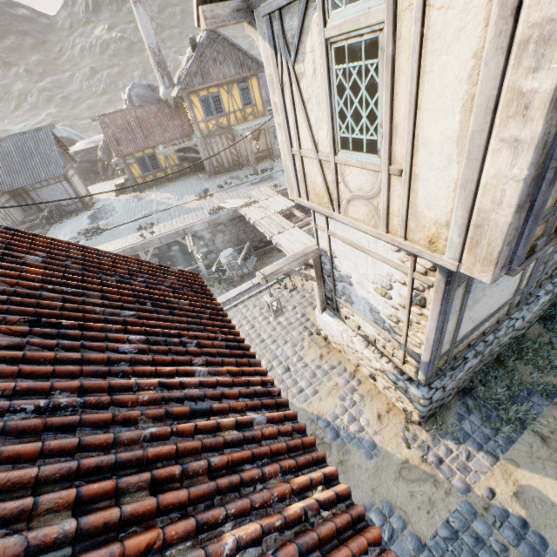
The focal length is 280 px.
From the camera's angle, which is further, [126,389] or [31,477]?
[126,389]

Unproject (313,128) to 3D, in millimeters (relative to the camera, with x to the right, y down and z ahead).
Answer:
(542, -2308, 4281)

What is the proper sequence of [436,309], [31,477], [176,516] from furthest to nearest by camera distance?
[436,309] → [176,516] → [31,477]

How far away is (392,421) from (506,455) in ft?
6.31

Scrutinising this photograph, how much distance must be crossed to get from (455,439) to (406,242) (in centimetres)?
431

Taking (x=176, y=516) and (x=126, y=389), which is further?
(x=126, y=389)

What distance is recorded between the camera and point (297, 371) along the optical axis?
7270mm

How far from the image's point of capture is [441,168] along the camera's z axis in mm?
2887

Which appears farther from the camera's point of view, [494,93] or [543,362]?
[543,362]

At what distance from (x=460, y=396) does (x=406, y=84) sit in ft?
20.0

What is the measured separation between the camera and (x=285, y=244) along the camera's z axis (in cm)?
1179

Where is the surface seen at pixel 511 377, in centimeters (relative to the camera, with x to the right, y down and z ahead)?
(491, 208, 587)

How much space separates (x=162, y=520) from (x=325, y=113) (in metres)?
4.65

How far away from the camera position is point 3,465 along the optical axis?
170 centimetres

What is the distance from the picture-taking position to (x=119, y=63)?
7419 centimetres

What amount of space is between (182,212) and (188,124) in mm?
10496

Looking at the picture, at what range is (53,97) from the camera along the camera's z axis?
64.6m

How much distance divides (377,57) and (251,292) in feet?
26.4

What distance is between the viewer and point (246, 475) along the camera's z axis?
232cm

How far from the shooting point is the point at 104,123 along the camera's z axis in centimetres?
2255

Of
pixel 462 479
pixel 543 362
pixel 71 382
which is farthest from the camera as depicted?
pixel 543 362

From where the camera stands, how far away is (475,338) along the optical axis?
18.5 feet

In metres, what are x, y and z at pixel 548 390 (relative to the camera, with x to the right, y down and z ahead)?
(5.50, 2.27, 5.66)
